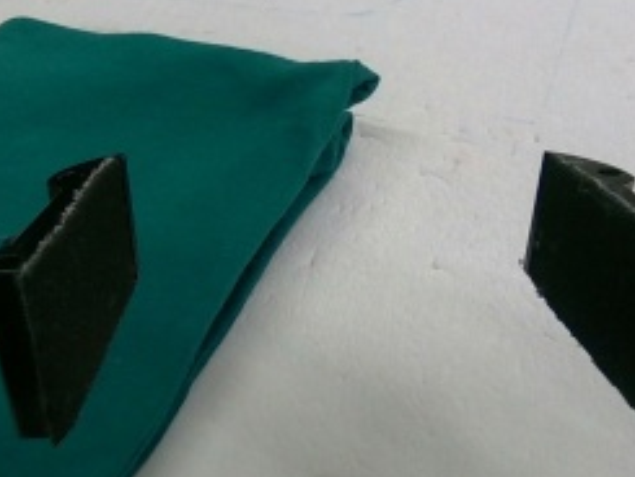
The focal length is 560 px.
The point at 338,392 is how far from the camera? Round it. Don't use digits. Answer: six inches
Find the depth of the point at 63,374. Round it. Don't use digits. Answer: three inches
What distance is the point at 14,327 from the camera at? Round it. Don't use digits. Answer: three inches
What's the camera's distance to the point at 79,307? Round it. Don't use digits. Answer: three inches
